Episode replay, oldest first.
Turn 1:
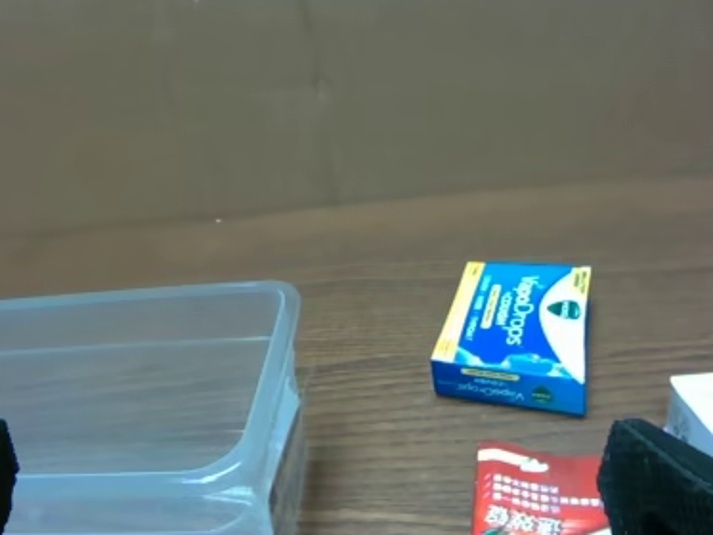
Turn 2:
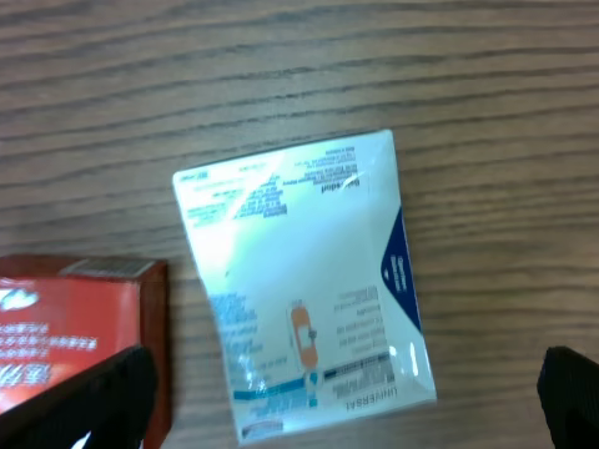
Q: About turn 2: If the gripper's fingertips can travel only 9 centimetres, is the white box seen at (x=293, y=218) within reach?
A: yes
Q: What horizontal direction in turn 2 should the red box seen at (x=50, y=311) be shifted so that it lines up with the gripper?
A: right
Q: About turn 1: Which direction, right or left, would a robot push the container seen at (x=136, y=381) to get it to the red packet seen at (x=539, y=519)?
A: right
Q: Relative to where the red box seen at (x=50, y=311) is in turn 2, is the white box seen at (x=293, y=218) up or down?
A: up
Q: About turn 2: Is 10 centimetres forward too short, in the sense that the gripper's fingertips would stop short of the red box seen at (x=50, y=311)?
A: no
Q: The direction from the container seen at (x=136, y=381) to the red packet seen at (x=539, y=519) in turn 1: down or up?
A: down
